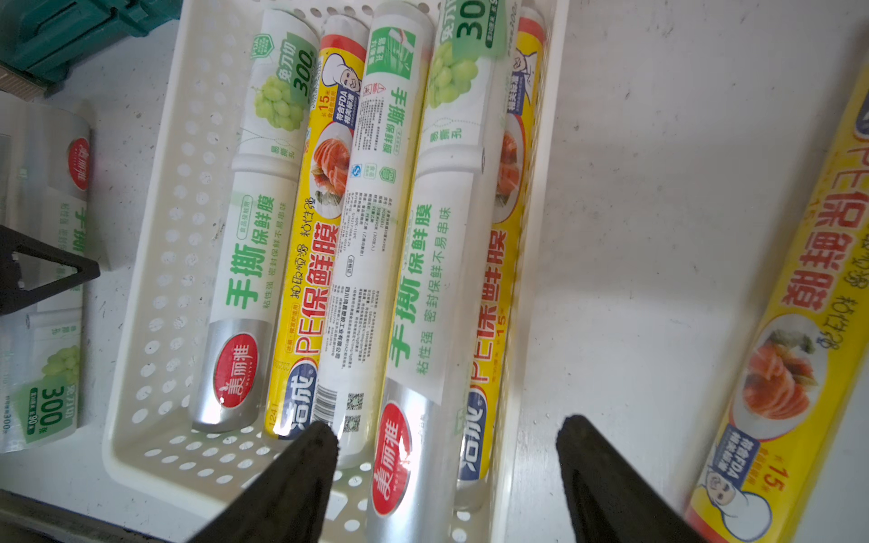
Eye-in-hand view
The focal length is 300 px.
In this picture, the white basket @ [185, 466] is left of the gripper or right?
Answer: I'm going with left.
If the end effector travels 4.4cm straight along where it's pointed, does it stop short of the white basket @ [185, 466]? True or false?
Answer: true
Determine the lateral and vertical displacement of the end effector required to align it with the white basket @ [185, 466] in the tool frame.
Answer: Shift 16.9cm left and 11.3cm down.
